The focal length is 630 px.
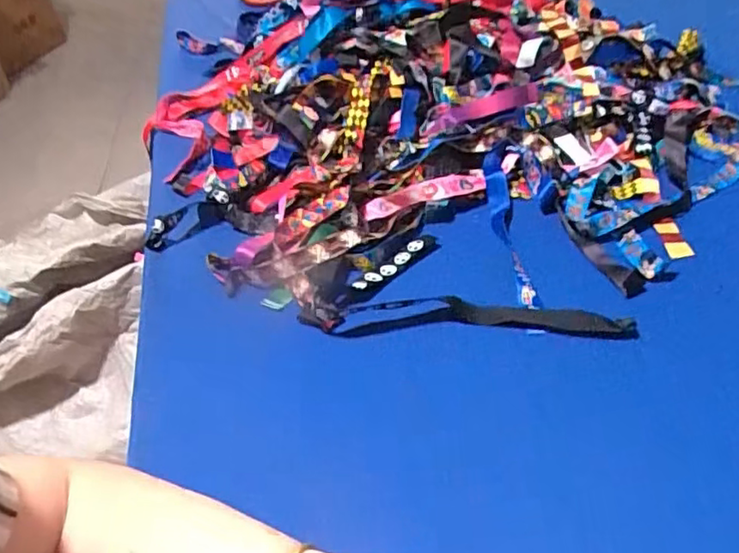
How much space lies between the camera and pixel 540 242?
58.4 centimetres

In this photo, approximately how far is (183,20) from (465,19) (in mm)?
490

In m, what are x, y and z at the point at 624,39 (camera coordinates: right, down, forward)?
(0.298, -0.277, 0.737)

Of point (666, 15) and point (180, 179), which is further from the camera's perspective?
point (666, 15)

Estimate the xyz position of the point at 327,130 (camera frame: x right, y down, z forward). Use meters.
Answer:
(-0.044, -0.154, 0.668)

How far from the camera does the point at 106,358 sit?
1.230 meters

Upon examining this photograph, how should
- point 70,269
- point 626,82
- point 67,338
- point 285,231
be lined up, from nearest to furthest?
point 285,231
point 626,82
point 67,338
point 70,269

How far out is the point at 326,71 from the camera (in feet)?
2.249

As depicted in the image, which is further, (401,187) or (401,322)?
(401,187)

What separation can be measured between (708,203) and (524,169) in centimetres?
17.6

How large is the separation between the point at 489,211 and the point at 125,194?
3.345ft

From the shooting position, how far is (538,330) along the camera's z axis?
504mm

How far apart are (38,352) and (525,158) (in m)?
0.941

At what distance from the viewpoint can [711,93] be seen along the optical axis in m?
0.748

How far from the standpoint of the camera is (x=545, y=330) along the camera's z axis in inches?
19.83

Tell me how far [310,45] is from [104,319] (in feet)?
2.384

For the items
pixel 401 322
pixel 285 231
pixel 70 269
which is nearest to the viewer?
pixel 401 322

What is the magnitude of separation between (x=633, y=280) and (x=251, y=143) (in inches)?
16.22

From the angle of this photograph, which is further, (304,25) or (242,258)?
(304,25)

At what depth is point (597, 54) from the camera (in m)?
0.721

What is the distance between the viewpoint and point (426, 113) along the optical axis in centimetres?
68.3

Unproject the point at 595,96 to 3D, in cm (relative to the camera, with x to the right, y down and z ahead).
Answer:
(24.8, -19.8, 69.3)

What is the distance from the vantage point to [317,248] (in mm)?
557
